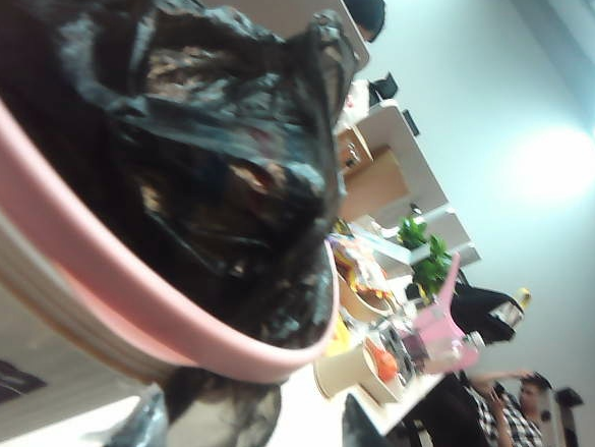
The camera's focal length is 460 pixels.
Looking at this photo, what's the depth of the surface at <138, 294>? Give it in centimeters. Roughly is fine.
12
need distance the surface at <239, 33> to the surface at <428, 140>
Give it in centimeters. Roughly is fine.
516
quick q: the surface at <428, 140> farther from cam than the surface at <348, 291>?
yes
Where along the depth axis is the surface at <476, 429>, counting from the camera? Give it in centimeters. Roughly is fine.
304
